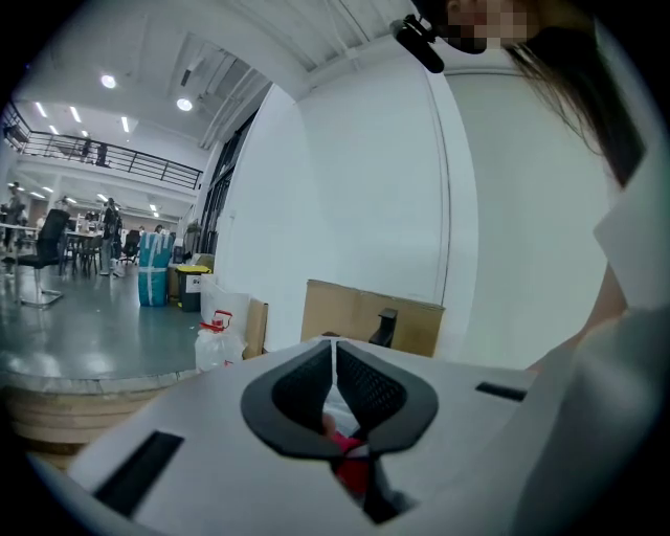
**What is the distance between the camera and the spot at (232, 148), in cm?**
roughly 338.7cm

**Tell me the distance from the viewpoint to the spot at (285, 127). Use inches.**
roughly 47.6in

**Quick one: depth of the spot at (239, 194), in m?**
roughly 1.562m

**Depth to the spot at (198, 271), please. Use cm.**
roughly 154.7cm

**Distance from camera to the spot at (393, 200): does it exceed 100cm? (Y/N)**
N

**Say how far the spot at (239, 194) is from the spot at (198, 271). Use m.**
roughly 1.039m

